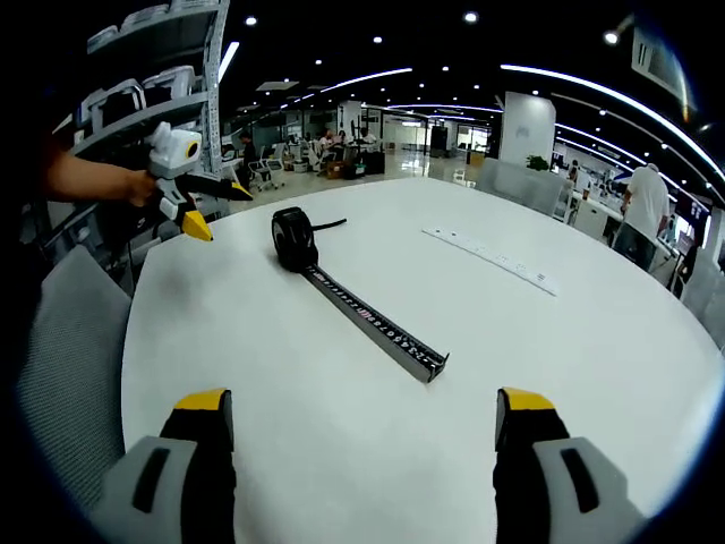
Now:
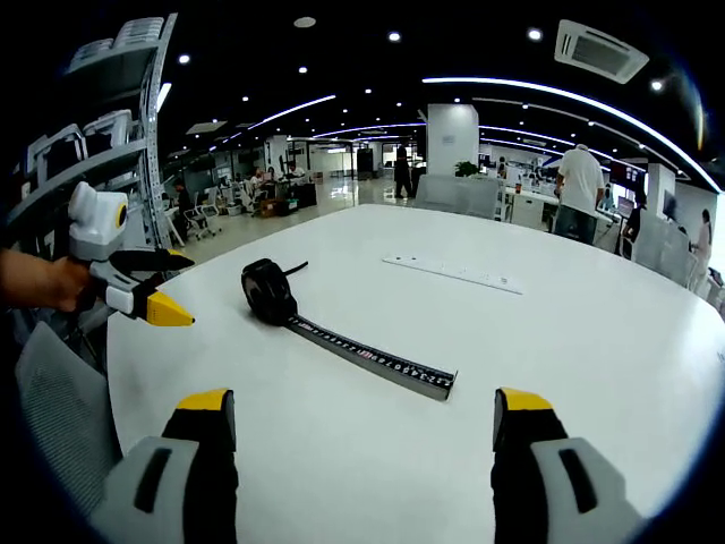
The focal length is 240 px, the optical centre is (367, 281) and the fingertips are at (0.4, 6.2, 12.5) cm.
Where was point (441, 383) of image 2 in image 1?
[427, 363]
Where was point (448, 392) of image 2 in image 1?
[432, 375]
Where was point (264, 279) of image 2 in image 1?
[288, 224]
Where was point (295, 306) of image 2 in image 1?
[316, 256]
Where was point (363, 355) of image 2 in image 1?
[361, 314]
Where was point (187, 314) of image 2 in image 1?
[209, 233]
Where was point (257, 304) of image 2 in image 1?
[281, 249]
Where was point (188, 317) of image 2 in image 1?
[208, 236]
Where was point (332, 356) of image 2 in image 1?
[335, 309]
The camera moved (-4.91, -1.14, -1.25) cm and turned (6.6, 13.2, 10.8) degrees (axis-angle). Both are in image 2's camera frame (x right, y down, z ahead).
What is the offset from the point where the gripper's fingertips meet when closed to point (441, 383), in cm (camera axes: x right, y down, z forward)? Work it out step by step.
Same point in image 1: (427, 363)
Lens distortion: small
With the camera's turn undone = (427, 363) rotated by (-6.6, -13.2, -10.8) degrees = (389, 384)
Parallax in x = 389 - 441 = -52 px
Pixels from centre = 389 - 367 = 22 px
Depth = (focal length * move right - pixels from centre * move ahead) / parallax = (240 * (-4.91) - 22 * (-1.25)) / (-52) = (-1178.4 - (-27.5)) / (-52) = -1150.9 / (-52) = 22.1 cm
Right of the camera ~ 7.5 cm
Down from the camera ~ 10.4 cm
From the fingertips = (right, down, depth) - fingertips = (7.5, 10.4, 22.1) - (0.4, 6.2, 12.5) = (7.1, 4.2, 9.6) cm
Between the fingers? no
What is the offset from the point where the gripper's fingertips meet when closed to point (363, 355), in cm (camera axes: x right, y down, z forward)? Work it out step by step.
Same point in image 1: (361, 314)
Lens distortion: small
With the camera's turn undone = (361, 314) rotated by (-6.6, -13.2, -10.8) degrees = (313, 350)
Parallax in x = 313 - 363 = -50 px
Pixels from centre = 313 - 367 = -54 px
Depth = (focal length * move right - pixels from centre * move ahead) / parallax = (240 * (-4.91) - (-54) * (-1.25)) / (-50) = (-1178.4 - 67.5) / (-50) = -1245.9 / (-50) = 24.9 cm
Right of the camera ~ -0.4 cm
Down from the camera ~ 8.0 cm
From the fingertips = (right, down, depth) - fingertips = (-0.4, 8.0, 24.9) - (0.4, 6.2, 12.5) = (-0.8, 1.8, 12.4) cm
Between the fingers? no
